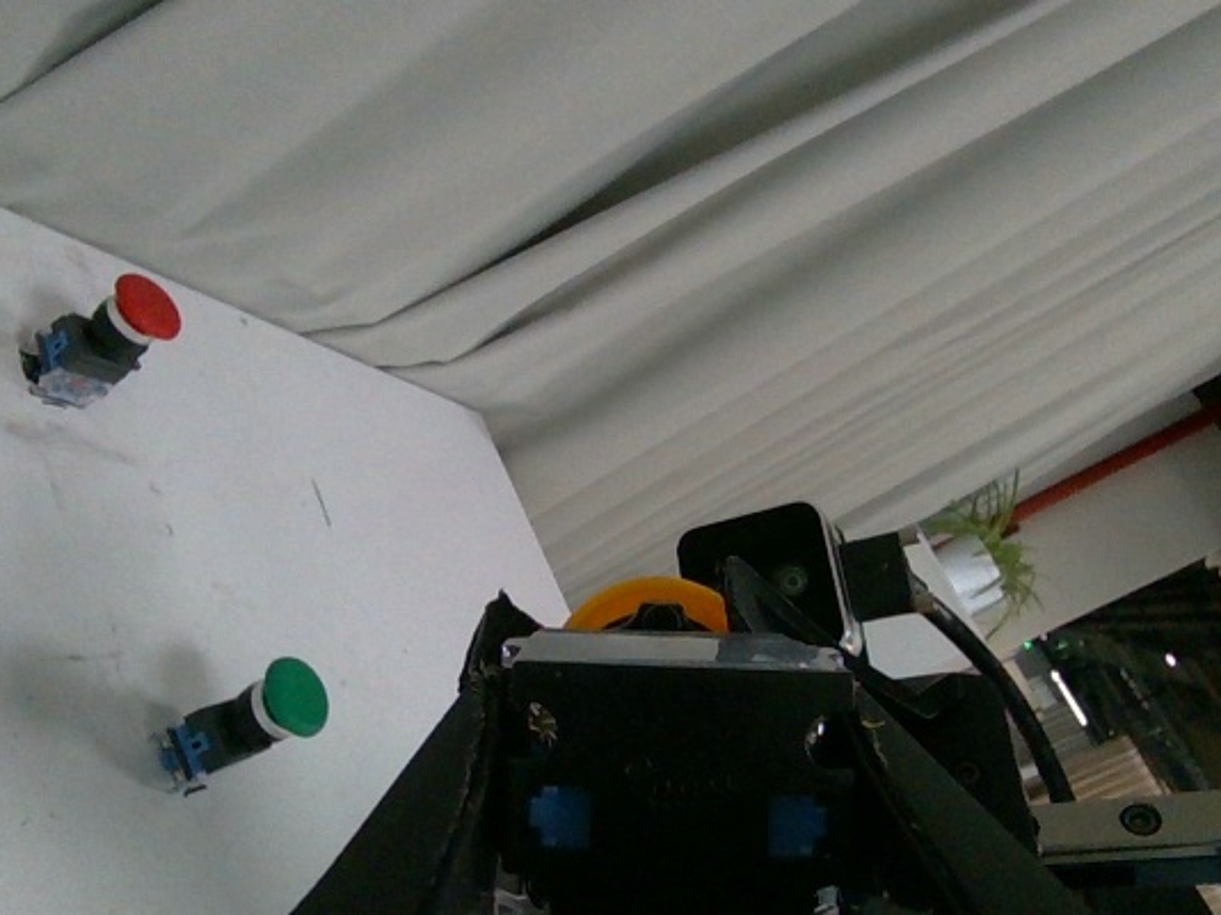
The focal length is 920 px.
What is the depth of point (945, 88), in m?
0.708
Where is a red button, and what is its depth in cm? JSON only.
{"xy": [147, 305], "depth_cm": 45.6}
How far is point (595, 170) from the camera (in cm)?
65.7
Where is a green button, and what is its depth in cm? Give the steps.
Pixel: (293, 694)
Endpoints: (296, 659), (296, 733)
Size in the image = 733 - 659 = 74 px
Physical size ≈ 3.4 cm
Distance = focal length * physical size / size in the image = 920 * 3.4 / 74 = 42.3 cm
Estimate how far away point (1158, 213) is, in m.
1.045
